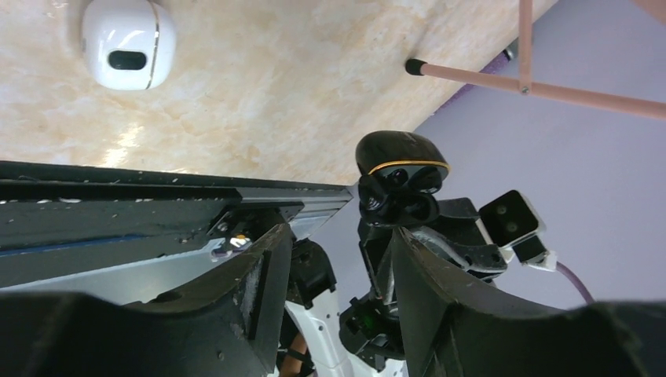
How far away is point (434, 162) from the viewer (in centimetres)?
18.4

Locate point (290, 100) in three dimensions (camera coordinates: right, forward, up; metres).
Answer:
(-0.050, 0.349, 0.090)

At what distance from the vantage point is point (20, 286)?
31.5 cm

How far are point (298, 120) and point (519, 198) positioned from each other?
241 millimetres

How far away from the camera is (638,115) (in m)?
0.28

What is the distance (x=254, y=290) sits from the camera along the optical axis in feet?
0.27

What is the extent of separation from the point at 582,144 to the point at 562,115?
0.07 m

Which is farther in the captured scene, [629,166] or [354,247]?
[354,247]

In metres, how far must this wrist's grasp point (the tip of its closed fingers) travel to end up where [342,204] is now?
0.66

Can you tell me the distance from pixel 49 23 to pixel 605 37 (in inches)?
31.53

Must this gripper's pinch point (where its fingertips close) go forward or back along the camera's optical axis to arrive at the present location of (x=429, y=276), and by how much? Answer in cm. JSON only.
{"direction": "back", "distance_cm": 6.0}

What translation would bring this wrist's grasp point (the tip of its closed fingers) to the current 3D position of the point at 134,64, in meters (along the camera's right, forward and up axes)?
(-0.113, 0.037, 0.088)

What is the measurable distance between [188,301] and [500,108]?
74.6cm

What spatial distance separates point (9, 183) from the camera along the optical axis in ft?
0.77

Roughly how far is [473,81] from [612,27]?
0.45 m

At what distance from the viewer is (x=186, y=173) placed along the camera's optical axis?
339 mm

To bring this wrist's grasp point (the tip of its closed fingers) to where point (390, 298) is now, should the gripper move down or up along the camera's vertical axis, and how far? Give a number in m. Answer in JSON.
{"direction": "down", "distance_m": 0.057}

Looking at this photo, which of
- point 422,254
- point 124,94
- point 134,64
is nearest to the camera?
point 422,254

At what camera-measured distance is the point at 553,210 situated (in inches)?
25.52

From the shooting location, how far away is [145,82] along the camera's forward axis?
20.1 cm

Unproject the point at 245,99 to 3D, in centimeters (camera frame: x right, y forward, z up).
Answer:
(-8.4, 30.4, 8.0)

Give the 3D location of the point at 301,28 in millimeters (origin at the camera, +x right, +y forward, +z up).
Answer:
(-31, 276, 131)

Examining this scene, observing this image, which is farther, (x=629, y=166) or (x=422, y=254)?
(x=629, y=166)

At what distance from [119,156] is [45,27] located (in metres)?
0.12

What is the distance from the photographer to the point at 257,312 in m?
0.09

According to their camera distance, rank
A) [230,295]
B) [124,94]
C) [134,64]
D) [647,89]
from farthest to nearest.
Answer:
[647,89] > [124,94] > [134,64] > [230,295]

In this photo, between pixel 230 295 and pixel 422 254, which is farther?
pixel 422 254
